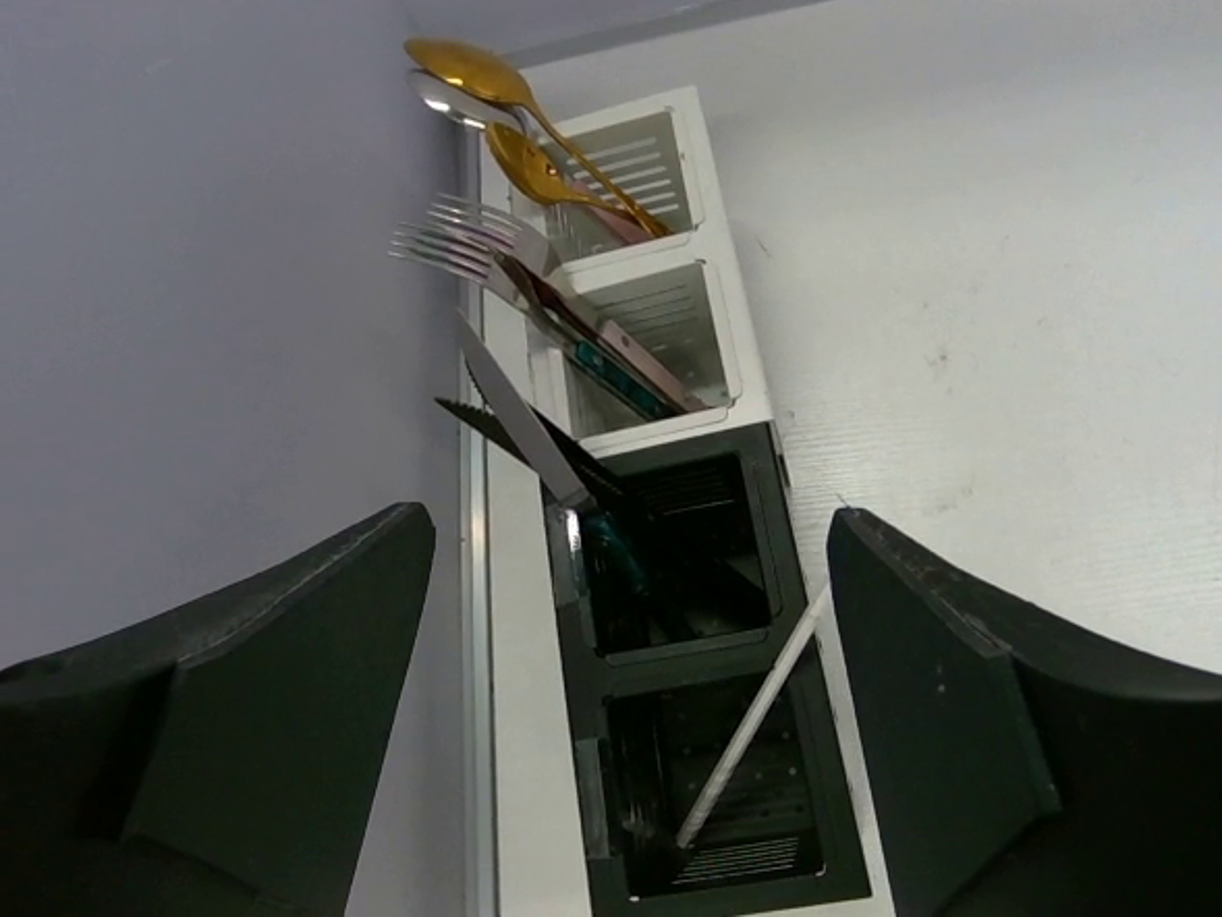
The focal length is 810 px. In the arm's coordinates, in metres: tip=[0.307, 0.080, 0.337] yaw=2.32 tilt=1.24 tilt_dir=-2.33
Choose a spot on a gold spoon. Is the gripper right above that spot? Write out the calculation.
Gold spoon: at (463, 65)
Spot straight below the gripper: (735, 638)
Error right in the picture ≈ -0.122 m
Error up in the picture ≈ 0.274 m
Picture right, in the arm's axes = (cos(yaw), sin(yaw)) = (cos(2.32), sin(2.32)) = (-0.681, 0.732)
Picture up, in the arm's axes = (-sin(yaw), cos(yaw)) = (-0.732, -0.681)
Move = error right × picture right + error up × picture up = -0.122 × (-0.681, 0.732) + 0.274 × (-0.732, -0.681) = (-0.117, -0.276) m
Goal = tip + move = (0.307, 0.080) + (-0.117, -0.276) = (0.190, -0.196) m
Length of the move = √((-0.117)² + (-0.276)²) = 0.300 m
Lined up (within 0.02 m)? 0.300 ≥ 0.02, so no
